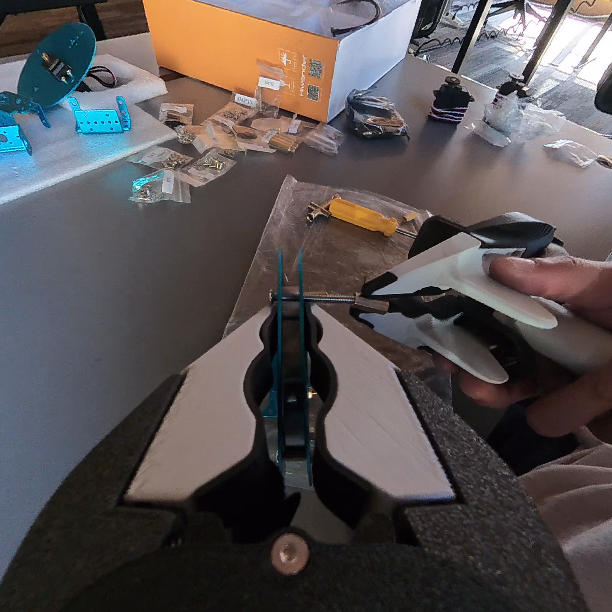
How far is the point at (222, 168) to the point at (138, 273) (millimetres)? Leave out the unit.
170
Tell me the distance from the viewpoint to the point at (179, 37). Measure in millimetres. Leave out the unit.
487
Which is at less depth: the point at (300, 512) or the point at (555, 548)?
point at (555, 548)
